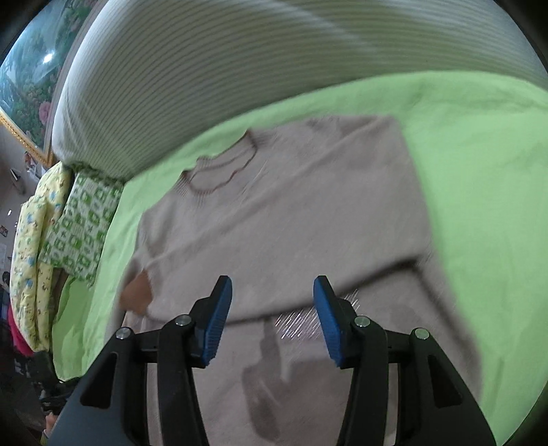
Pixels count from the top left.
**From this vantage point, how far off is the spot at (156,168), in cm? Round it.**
The camera is 40 cm from the spot at (156,168).

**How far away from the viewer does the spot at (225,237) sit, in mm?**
Somewhere near 239 mm.

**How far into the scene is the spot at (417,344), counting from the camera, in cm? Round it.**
Close to 6 cm.

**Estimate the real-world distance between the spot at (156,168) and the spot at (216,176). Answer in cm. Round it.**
It comes to 21 cm.

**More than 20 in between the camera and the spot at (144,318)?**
no

